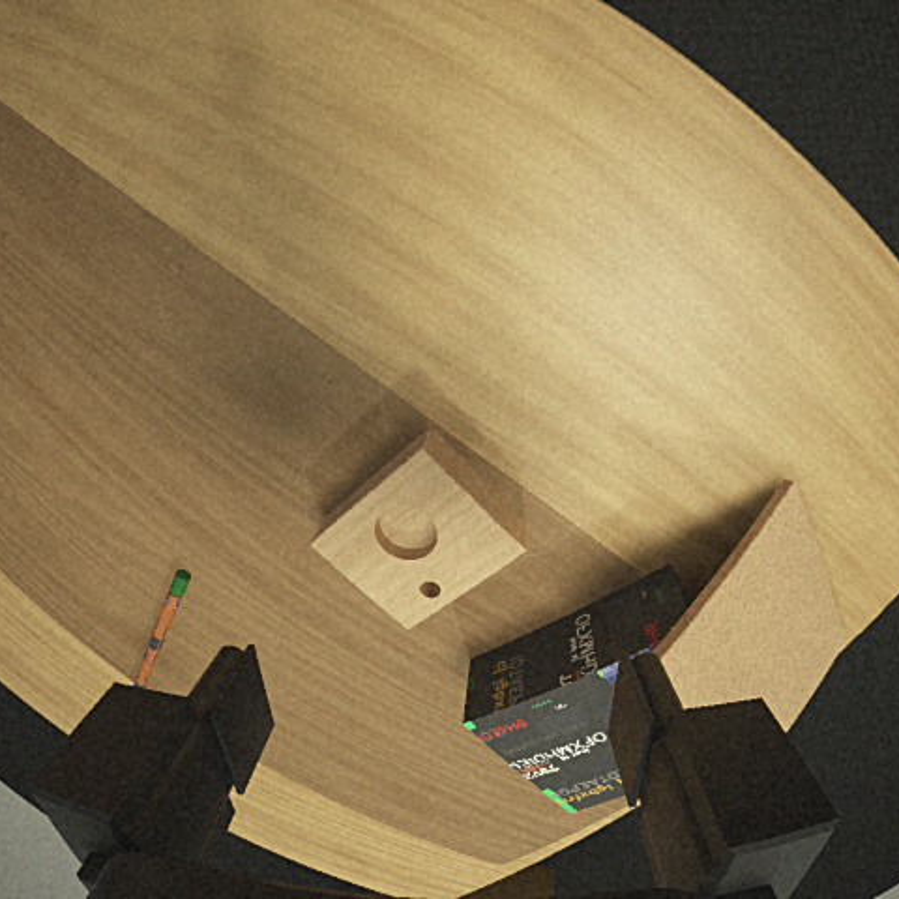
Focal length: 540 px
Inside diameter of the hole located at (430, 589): 0.008m
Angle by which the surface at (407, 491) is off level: 0 deg
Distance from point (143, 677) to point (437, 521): 0.230m
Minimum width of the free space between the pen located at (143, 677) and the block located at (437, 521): 0.085m
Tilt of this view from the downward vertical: 24 deg
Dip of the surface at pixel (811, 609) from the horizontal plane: 34 deg
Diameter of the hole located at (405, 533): 0.023m
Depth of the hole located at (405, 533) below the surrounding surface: 0.008m
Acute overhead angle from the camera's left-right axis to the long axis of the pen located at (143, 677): 55 deg
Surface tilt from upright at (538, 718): 90 deg
